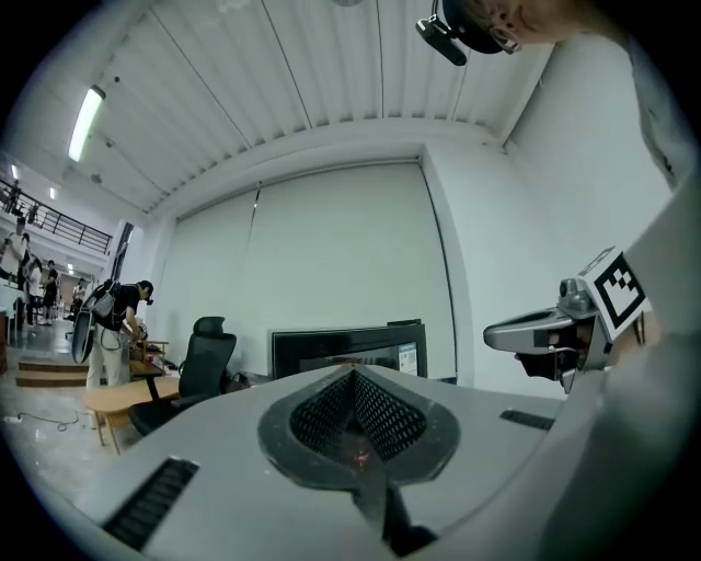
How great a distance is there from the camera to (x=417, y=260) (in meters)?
1.18

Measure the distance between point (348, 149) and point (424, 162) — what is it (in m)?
0.71

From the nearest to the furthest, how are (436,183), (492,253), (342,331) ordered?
(342,331), (492,253), (436,183)

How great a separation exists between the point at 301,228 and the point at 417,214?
991 mm

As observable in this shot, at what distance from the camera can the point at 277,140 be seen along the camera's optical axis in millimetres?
1345

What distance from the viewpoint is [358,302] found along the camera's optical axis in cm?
117.7

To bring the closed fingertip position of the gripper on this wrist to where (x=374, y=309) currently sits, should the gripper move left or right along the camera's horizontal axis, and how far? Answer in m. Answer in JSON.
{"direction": "right", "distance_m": 0.161}

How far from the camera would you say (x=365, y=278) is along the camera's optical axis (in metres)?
1.21

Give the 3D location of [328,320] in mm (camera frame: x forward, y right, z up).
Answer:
(1183, -160, -283)

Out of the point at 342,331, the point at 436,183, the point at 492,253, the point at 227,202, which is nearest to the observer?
the point at 342,331

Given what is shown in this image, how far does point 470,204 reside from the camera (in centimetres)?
101.4

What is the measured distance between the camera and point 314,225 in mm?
1365

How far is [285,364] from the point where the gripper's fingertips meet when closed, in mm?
194

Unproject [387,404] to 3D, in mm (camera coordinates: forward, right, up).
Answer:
(71, 19, -62)

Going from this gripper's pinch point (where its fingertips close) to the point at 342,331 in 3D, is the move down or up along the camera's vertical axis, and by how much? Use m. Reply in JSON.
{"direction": "down", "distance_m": 0.042}

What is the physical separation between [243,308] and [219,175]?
160.8 cm

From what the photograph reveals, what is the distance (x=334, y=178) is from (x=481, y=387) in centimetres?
202.8

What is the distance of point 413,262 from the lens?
1179 mm

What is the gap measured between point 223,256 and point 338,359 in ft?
5.86

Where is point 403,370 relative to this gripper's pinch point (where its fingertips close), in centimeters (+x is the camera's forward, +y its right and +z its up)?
(25.4, 12.2, -16.3)

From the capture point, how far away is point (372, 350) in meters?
0.33

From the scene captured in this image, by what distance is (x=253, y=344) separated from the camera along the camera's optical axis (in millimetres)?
1227

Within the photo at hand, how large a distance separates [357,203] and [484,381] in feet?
5.27

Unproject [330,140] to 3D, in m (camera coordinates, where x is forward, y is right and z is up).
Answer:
(1.271, -0.185, 1.321)

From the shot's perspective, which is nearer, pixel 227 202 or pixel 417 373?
pixel 417 373

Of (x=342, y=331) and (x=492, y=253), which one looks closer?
(x=342, y=331)

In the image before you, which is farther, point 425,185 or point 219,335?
point 425,185
